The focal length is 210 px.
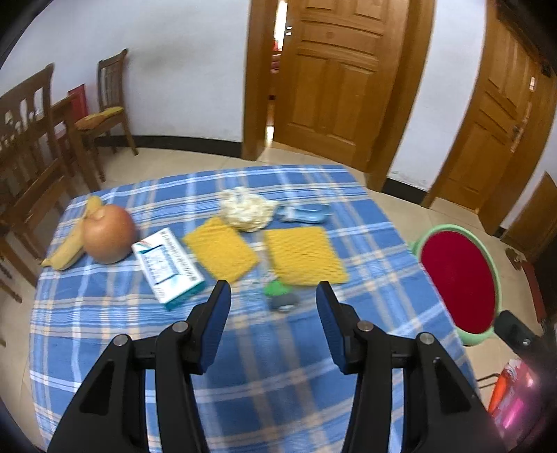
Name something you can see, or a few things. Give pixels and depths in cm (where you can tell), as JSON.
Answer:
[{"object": "orange-brown round fruit", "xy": [110, 233], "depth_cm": 17.9}, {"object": "white foam net", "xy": [246, 207]}, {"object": "banana peel", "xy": [68, 247]}, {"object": "blue plaid tablecloth", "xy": [104, 313], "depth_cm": 16.2}, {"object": "blue wrapper", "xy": [305, 213], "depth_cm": 28.7}]

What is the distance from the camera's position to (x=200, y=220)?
270 millimetres

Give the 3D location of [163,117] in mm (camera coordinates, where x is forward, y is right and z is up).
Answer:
(1275, -837, 843)

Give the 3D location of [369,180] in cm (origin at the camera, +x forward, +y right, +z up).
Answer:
(131.4, 62.8, 33.6)

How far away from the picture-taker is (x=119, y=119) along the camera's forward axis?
110.1cm

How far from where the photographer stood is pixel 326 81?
3.787 feet

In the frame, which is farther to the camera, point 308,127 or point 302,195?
point 308,127

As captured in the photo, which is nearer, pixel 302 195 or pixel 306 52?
pixel 302 195

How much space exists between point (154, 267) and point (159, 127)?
5.318ft

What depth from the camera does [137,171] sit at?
127.5 cm

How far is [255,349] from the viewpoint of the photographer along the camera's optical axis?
0.562ft

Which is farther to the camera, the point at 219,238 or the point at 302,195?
the point at 302,195

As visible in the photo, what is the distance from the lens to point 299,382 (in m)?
0.15

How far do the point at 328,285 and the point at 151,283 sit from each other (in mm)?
167

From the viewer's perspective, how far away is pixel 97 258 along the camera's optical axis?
178 millimetres

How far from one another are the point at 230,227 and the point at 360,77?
1.38 meters

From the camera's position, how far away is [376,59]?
0.89 metres

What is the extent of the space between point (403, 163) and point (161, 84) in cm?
172.0
